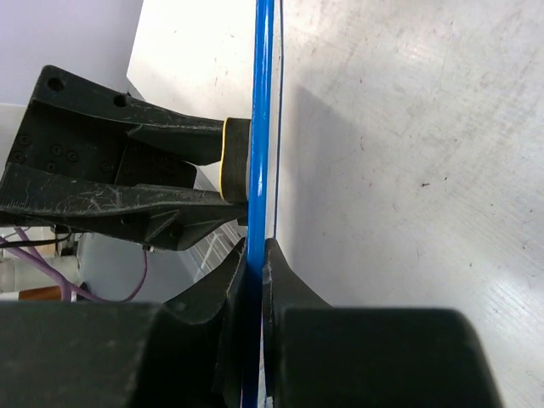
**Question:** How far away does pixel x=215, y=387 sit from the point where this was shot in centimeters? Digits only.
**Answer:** 7.1

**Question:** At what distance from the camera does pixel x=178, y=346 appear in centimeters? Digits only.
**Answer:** 4.8

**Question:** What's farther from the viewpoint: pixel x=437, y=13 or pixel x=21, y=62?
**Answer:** pixel x=21, y=62

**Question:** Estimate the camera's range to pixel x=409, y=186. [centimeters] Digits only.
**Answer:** 25.7

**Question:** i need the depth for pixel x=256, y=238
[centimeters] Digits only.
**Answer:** 11.0

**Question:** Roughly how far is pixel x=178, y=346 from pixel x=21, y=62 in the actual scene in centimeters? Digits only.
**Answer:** 75.8

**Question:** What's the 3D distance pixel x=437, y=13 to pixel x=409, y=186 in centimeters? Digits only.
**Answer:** 12.7

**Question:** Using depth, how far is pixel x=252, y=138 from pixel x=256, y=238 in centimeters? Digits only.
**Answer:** 3.3

